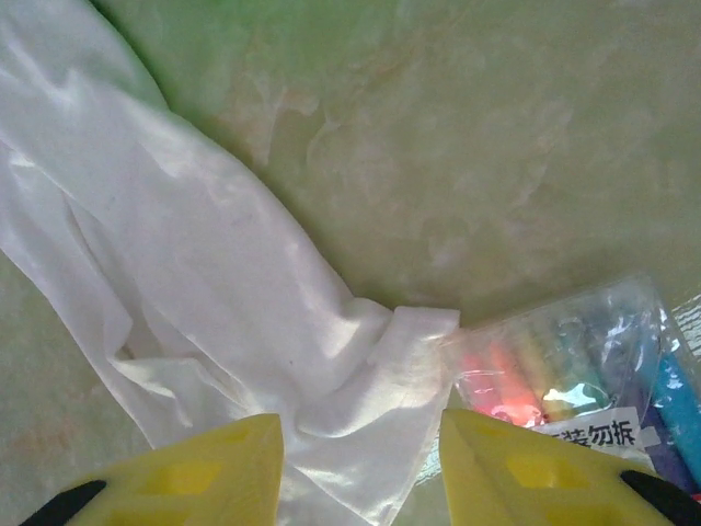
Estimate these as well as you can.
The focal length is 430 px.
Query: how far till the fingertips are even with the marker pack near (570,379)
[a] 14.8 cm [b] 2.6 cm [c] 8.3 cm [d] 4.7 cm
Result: c
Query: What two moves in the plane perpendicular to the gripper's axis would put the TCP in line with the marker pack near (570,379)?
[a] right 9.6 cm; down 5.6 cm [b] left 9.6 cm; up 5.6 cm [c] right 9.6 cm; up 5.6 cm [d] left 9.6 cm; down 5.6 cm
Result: a
